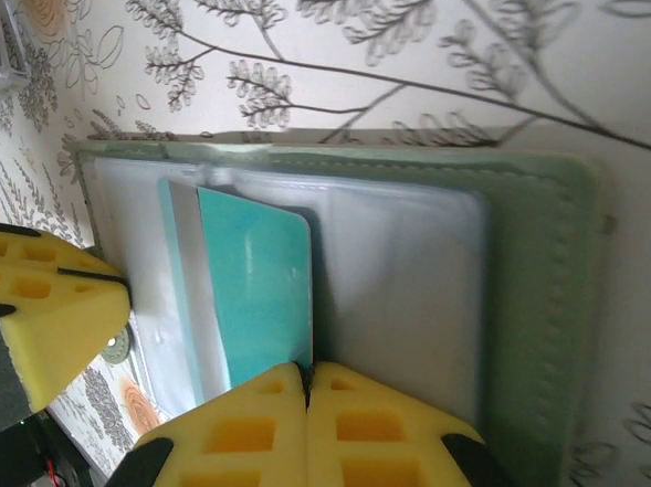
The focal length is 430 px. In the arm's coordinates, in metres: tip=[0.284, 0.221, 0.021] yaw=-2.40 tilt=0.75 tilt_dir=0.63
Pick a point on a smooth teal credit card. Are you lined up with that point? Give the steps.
Smooth teal credit card: pixel (265, 289)
Going straight down, the gripper lands at: (336, 361)
Offset right in the image ~ -0.013 m
Offset up in the image ~ 0.019 m
Image right, in the arm's axes = (cos(yaw), sin(yaw)) = (cos(-2.40), sin(-2.40)) = (-0.737, -0.675)
Image up, in the arm's axes = (-sin(yaw), cos(yaw)) = (0.675, -0.737)
Move = offset right * image right + offset up * image up = -0.013 * (-0.737, -0.675) + 0.019 * (0.675, -0.737) = (0.022, -0.005) m
New position = tip + move = (0.284, 0.221) + (0.022, -0.005) = (0.306, 0.216) m
Distance to move = sqrt(0.022**2 + (-0.005)**2) = 0.023 m
Lined up (within 0.02 m)? 0.023 >= 0.02, so no
